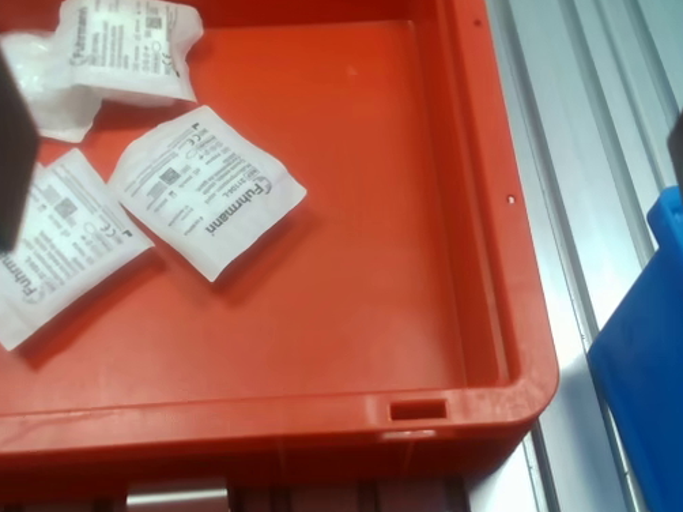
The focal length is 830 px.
- Is pixel (162, 181) nearer the camera than pixel (538, 343), or is it the reverse? Tell me briefly.
- That's pixel (538, 343).
- Is pixel (634, 437) nearer the camera than the red box at (236, 421), or is it the reverse? Tell me briefly.
- That's the red box at (236, 421).
- Is pixel (82, 357) nearer the camera than pixel (534, 34), or is it the reverse? Tell me briefly.
- That's pixel (82, 357).
- Camera distance of pixel (338, 176)? I need it in millimetres. Tell me briefly.
- 456 mm or so.
- Distance of pixel (110, 96) from the lens? I need it in millimetres. Tell me briefly.
- Around 452 mm.
- Judging from the image, how far is pixel (634, 437) from pixel (338, 176)? I need it in millimetres. Tell me briefly.
- My estimate is 200 mm.
